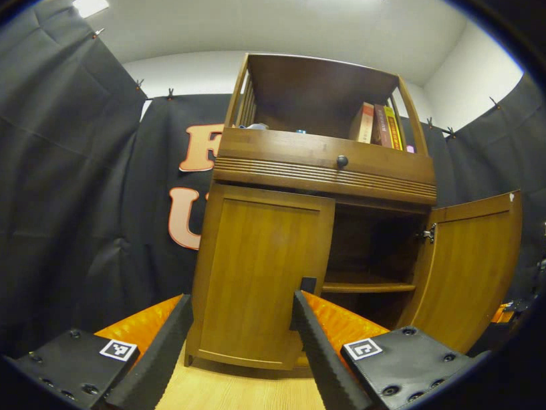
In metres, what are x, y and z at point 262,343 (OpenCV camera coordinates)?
(-0.010, 0.377, 0.413)

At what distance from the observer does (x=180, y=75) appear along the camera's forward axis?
1770mm

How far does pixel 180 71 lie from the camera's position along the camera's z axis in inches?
69.81

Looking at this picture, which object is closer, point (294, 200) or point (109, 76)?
point (294, 200)

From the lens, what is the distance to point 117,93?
2.438ft

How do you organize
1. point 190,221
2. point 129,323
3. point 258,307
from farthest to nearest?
point 190,221, point 258,307, point 129,323

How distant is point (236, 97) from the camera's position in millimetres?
566

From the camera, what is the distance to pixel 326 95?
2.602 ft

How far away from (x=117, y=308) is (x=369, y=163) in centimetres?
125.7

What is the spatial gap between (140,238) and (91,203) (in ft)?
1.079

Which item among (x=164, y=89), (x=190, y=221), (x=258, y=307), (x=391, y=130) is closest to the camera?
(x=258, y=307)

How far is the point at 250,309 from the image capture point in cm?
42.0

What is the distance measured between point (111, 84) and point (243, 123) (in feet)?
2.584

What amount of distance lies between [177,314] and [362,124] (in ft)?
2.496

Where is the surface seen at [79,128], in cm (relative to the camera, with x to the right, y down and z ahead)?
(-78.4, -36.4, 55.1)

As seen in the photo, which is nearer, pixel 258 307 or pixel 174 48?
pixel 258 307

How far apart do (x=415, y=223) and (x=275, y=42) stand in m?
2.482

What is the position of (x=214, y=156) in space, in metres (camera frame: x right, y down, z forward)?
(-0.278, -0.264, 0.973)

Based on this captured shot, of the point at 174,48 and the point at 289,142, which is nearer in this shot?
the point at 289,142

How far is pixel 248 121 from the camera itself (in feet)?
2.450

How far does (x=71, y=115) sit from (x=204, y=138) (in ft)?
2.238

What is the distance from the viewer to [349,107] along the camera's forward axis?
839 millimetres

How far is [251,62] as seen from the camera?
65.9cm
